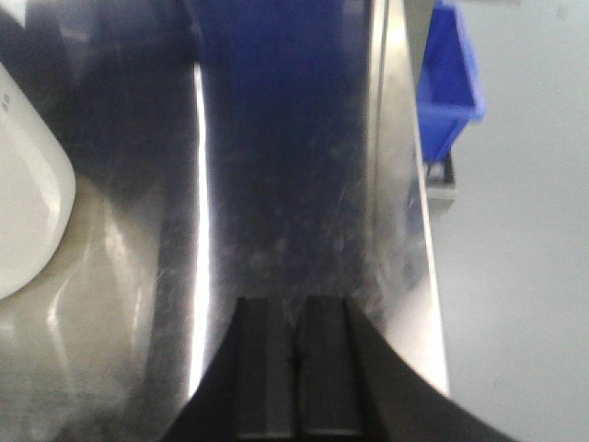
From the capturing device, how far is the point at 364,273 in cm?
26.7

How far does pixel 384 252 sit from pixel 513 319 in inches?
35.90

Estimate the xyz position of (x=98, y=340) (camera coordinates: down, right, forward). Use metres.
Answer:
(0.074, -0.109, 0.254)

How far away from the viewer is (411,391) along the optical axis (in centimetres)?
7.5

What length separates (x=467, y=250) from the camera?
113.1 cm

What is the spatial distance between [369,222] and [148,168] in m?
0.161

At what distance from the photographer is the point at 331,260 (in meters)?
0.274

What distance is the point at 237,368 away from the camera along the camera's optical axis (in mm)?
85

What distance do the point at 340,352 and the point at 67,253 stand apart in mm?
251

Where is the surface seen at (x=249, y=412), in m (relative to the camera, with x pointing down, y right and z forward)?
(0.034, -0.007, 0.075)

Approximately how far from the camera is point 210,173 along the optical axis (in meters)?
0.317

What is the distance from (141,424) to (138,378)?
0.023 meters

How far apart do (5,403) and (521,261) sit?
111.8 cm

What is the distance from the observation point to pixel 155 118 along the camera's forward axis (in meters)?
0.354

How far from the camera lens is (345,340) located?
0.311 ft

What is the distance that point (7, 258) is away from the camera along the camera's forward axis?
262mm

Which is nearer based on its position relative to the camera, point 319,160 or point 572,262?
point 319,160

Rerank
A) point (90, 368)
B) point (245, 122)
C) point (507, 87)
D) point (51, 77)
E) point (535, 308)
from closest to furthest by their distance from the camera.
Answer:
point (90, 368)
point (245, 122)
point (51, 77)
point (535, 308)
point (507, 87)

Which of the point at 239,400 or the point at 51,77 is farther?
the point at 51,77

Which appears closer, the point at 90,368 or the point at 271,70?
the point at 90,368

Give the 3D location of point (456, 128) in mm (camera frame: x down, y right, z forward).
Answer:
(-152, 317, 897)

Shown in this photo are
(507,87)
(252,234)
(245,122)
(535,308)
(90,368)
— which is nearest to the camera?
(90,368)
